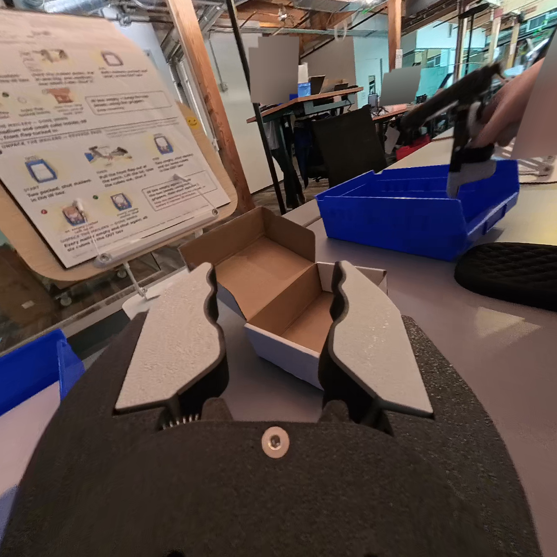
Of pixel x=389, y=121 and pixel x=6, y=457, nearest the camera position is pixel x=6, y=457.
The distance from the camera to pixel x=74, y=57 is 0.36 m.
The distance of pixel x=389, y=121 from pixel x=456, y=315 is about 5.95 m.
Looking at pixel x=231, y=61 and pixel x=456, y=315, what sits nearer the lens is pixel x=456, y=315.
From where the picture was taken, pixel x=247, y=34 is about 4.57 m away.
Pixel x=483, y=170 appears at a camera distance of 0.37 m.
